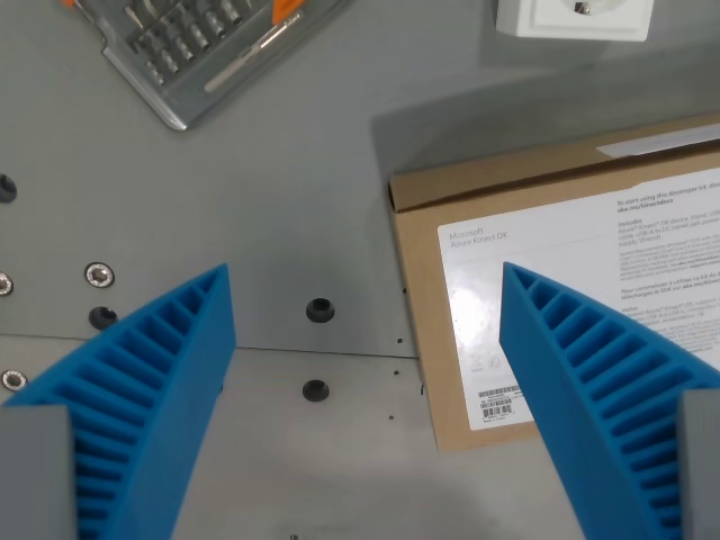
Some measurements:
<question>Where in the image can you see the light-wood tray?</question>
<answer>not visible</answer>
<question>Does the photo show a grey metal table? Yes or no?</question>
<answer>yes</answer>
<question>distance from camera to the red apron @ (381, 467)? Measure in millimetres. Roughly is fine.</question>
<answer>red apron not visible</answer>
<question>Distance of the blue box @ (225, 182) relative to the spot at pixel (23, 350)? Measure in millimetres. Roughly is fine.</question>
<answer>no blue box in this image</answer>
